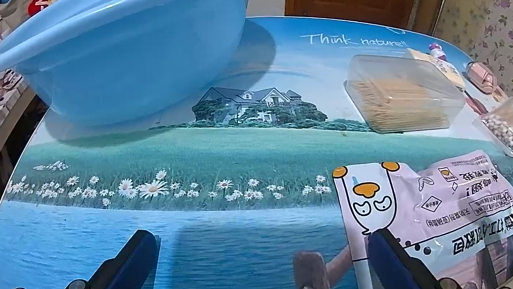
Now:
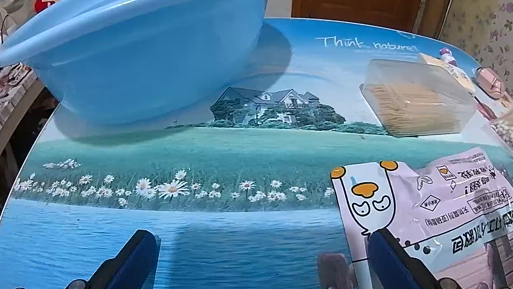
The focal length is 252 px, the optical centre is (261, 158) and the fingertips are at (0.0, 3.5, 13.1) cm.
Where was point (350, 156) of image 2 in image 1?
[329, 153]
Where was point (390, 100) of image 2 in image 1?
[373, 96]
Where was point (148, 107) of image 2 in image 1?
[130, 109]
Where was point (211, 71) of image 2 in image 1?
[190, 71]
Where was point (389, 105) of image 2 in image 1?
[372, 101]
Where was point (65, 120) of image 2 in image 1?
[54, 123]
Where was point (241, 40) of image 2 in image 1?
[222, 39]
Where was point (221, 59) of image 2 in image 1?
[202, 59]
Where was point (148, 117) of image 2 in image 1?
[132, 118]
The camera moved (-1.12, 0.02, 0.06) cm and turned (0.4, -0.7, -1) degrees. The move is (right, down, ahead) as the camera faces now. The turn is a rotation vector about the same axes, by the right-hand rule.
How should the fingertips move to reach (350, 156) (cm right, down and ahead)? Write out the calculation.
In image 1: (329, 153)
Lens distortion: small
Without the rotation = (329, 153) rotated by (-0.4, 0.7, 1) degrees = (332, 156)
Parallax in x = 332 − 350 = -18 px
Pixels from centre = 332 − 261 = 71 px
Depth = (focal length × move right − pixels from centre × move ahead) / parallax = (252 × (-1.12) − 71 × 0.06) / (-18) = (-282.24 − 4.26) / (-18) = -286.5 / (-18) = 15.9 cm
Right of the camera ≈ 5.8 cm
Down from the camera ≈ -0.2 cm
Offset = (right, down, depth) − fingertips = (5.8, -0.2, 15.9) − (0.0, 3.5, 13.1) = (5.8, -3.7, 2.8) cm
Between the fingers? no
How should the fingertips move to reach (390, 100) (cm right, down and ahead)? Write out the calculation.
In image 1: (373, 96)
Lens distortion: too large to triangulate
Depth ≈ 17.9 cm
Right of the camera ≈ 10.3 cm
Down from the camera ≈ -4.6 cm
Offset = (right, down, depth) − fingertips = (10.3, -4.6, 17.9) − (0.0, 3.5, 13.1) = (10.3, -8.1, 4.8) cm
Between the fingers? no
